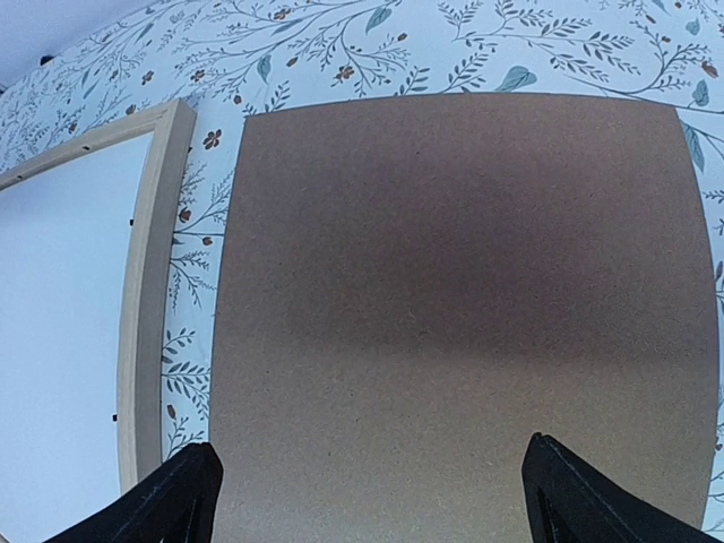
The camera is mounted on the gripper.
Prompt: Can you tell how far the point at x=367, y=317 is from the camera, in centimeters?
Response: 20.4 cm

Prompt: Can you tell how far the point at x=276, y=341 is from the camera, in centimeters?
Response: 21.3 cm

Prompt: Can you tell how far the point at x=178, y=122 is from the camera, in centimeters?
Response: 24.7 cm

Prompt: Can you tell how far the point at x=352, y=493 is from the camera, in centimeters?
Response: 18.4 cm

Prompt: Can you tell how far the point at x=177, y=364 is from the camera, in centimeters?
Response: 22.5 cm

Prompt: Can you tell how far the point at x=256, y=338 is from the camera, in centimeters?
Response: 21.6 cm

